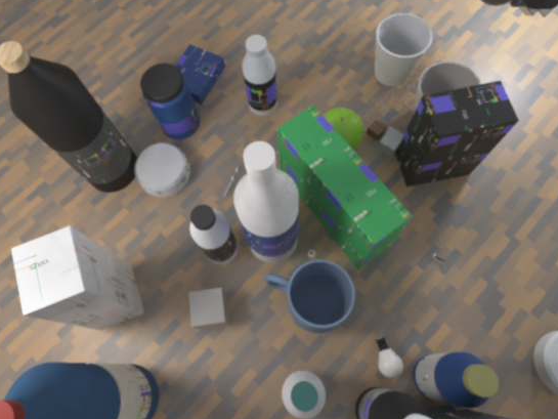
- the box at (x=200, y=71) depth from viewpoint: 78 cm
- the bulb at (x=388, y=360) depth (from camera): 63 cm
- depth reading for point (x=342, y=111): 71 cm
- distance to point (x=504, y=271) minus distance to point (x=307, y=381): 15 cm
